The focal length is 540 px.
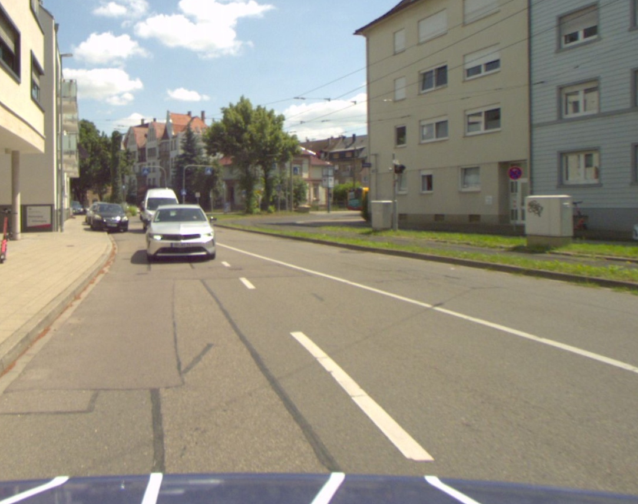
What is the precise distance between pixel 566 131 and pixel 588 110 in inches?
44.4

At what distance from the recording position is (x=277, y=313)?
815 centimetres

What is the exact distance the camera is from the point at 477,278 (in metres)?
12.7

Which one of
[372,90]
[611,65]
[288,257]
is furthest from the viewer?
[372,90]

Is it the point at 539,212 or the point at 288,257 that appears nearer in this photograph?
the point at 288,257

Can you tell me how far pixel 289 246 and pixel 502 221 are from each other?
14.6 m

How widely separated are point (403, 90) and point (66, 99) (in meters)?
21.2

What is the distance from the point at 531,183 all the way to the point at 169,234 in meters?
20.7

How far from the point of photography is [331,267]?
14100 millimetres

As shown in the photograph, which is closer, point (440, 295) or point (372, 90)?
point (440, 295)

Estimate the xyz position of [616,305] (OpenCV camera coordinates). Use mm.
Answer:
(4109, 733, 9772)

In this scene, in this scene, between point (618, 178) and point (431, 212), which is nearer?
point (618, 178)

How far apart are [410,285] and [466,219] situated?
72.8 feet

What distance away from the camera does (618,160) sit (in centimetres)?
2579

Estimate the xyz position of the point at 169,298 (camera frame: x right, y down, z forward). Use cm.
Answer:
(-257, 82, 892)

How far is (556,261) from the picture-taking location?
16.6 meters

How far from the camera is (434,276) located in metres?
12.7

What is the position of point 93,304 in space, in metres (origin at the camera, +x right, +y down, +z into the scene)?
(-3.77, 0.93, 8.42)

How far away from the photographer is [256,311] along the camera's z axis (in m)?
8.29

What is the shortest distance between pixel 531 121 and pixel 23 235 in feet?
79.7

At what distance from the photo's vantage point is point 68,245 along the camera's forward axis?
16889 millimetres

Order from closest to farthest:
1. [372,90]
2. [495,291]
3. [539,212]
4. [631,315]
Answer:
[631,315]
[495,291]
[539,212]
[372,90]

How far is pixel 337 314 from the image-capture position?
8311mm
